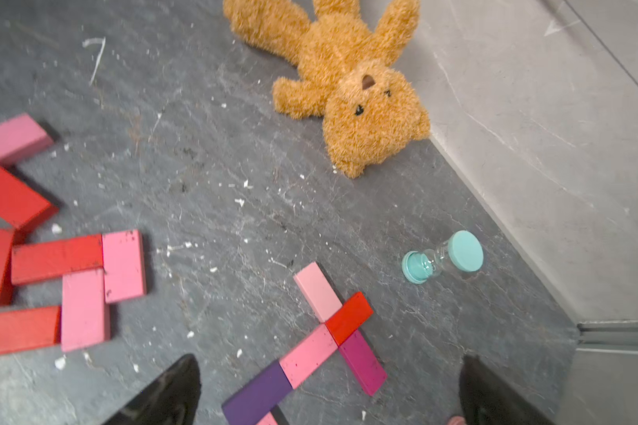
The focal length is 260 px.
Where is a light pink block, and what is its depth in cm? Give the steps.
Location: (84, 324)
Opposite edges: (77, 272), (87, 346)
Span in the image = √((87 - 77)² + (346 - 272)²) = 75 px
Real span ≈ 6.1 cm
Distance = focal length × real span / span in the image = 260 × 6.1 / 75 = 21.1 cm
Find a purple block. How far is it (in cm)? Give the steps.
Location: (246, 407)
Opposite edges: (245, 385), (268, 412)
Span in the image = √((268 - 245)² + (412 - 385)²) = 35 px
Real span ≈ 3.2 cm
Distance = focal length × real span / span in the image = 260 × 3.2 / 35 = 23.8 cm
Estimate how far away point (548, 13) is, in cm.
32.6
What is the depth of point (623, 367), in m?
0.422
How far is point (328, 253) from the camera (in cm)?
34.1
